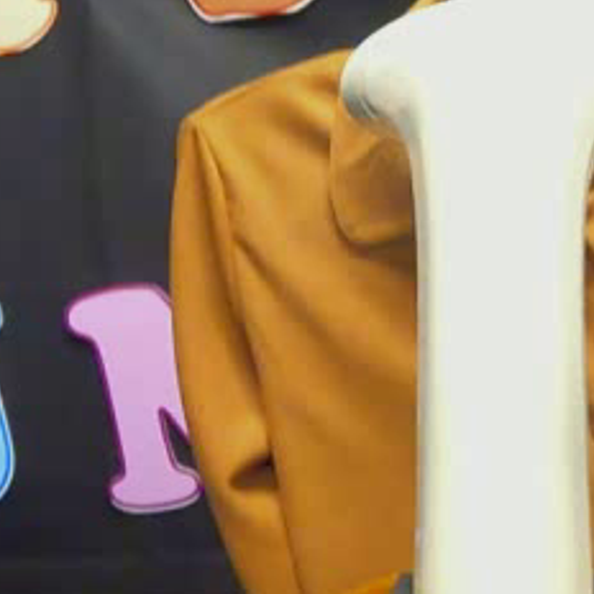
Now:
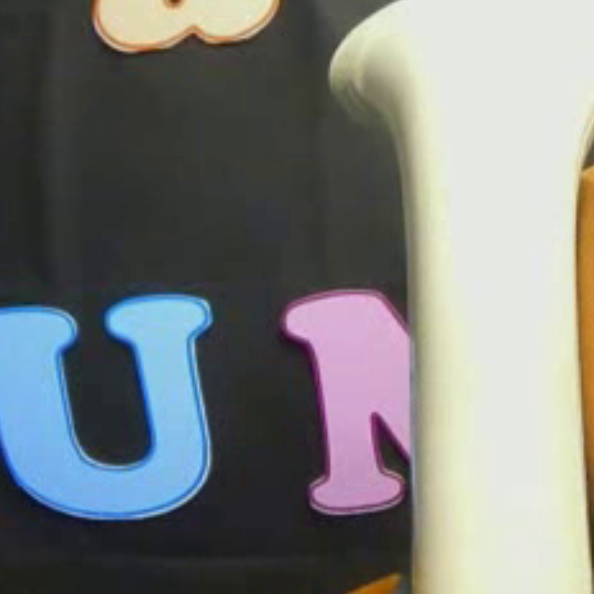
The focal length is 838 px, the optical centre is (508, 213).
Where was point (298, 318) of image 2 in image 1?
[80, 316]
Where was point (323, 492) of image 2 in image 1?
[121, 489]
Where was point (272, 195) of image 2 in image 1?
[53, 198]
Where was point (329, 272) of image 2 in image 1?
[109, 271]
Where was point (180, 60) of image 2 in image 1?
out of view
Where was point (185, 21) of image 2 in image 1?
out of view
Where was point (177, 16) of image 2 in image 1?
out of view
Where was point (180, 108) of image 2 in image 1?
out of view
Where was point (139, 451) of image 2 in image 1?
out of view
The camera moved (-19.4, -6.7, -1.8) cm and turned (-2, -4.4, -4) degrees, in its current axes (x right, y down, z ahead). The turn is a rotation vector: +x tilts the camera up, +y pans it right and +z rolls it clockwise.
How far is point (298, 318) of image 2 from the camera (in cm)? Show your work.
Match in image 1: (80, 316)
Lens distortion: too large to triangulate
Estimated depth ≈ 95.1 cm
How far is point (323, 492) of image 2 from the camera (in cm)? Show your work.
Match in image 1: (121, 489)
Lens distortion: too large to triangulate
Estimated depth ≈ 93.8 cm
